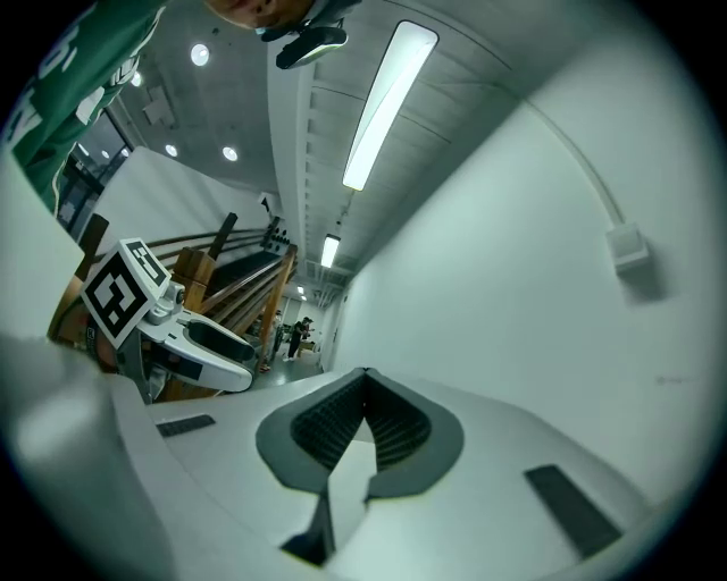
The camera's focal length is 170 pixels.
The range from the camera to point (x=335, y=244) is 2.32 m.
Measured point to point, point (x=335, y=244) and point (x=280, y=180) are 1.07 m apart.
Depth comparison of point (x=233, y=224) and point (x=280, y=180): the farther is point (x=233, y=224).
The straight-line distance between point (x=280, y=284) and point (x=233, y=224) is 1.56 m.
From the viewpoint of this photo, point (x=280, y=284) is 2.62 m away.
In camera coordinates, point (x=324, y=368) has a depth of 3.63 m.
Given point (x=487, y=263) and point (x=206, y=306), the farther one from the lens is point (x=206, y=306).
Between point (x=487, y=263) and point (x=206, y=306), the distance is 1.63 m.
